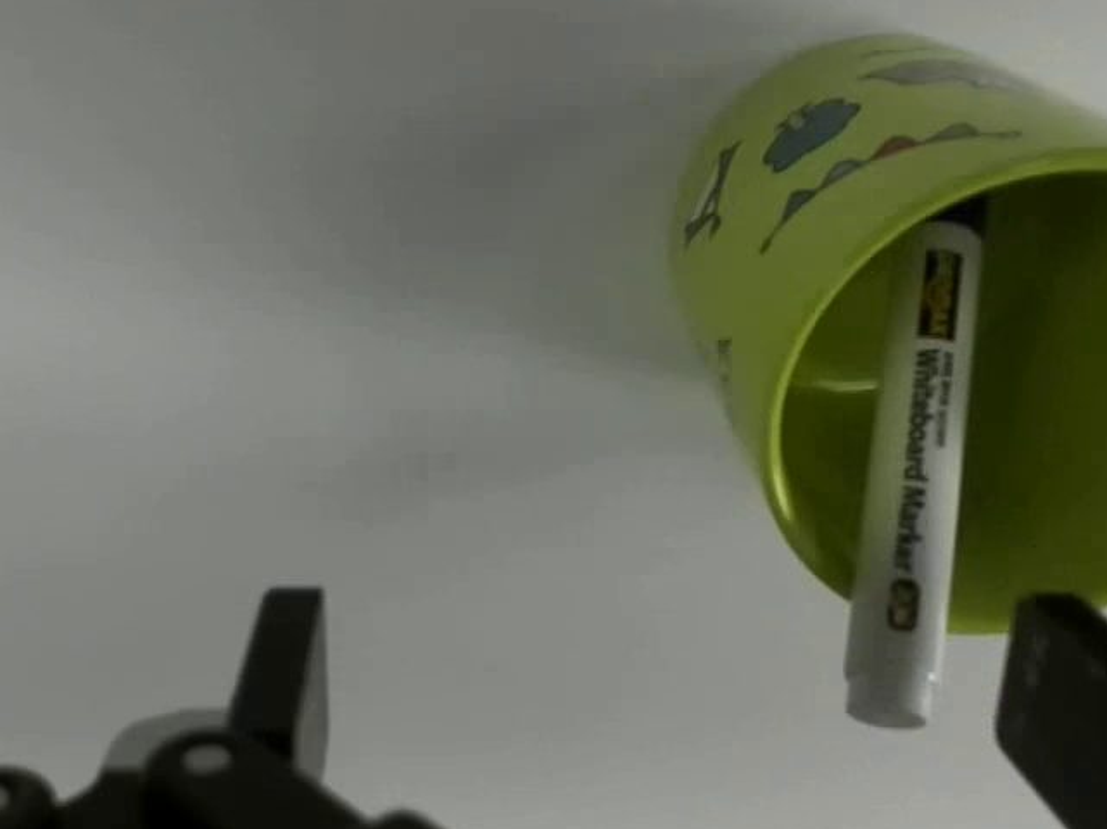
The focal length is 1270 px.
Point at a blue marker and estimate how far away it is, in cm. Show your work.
Location: (917, 463)
Edges: (870, 470), (961, 479)
Apparent size = √((961 − 870)² + (479 − 470)²) = 91 px
Physical size ≈ 1.4 cm
Distance from the camera = focal length × physical size / apparent size = 1270 × 1.4 / 91 = 19.5 cm
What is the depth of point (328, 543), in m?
0.32
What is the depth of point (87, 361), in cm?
29.5
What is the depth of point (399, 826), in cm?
9.8
